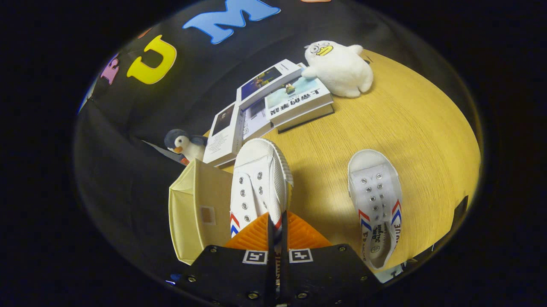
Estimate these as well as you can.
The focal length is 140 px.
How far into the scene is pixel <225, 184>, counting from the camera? 28 centimeters
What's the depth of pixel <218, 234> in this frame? 19 centimeters
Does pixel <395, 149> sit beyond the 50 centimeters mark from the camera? nope
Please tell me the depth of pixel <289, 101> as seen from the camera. 32 centimeters
